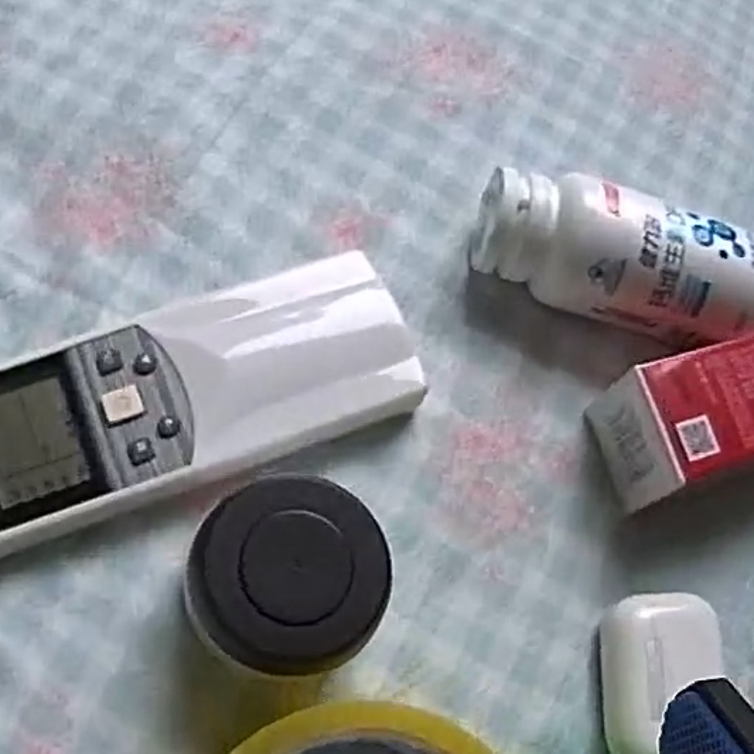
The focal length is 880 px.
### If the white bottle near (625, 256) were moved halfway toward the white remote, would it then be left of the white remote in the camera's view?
No.

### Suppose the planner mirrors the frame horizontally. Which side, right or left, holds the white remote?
Right.

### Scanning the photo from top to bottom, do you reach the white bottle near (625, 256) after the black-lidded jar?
No.

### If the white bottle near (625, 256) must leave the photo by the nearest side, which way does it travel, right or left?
Right.

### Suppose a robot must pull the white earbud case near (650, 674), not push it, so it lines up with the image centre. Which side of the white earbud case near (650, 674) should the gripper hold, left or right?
Left.

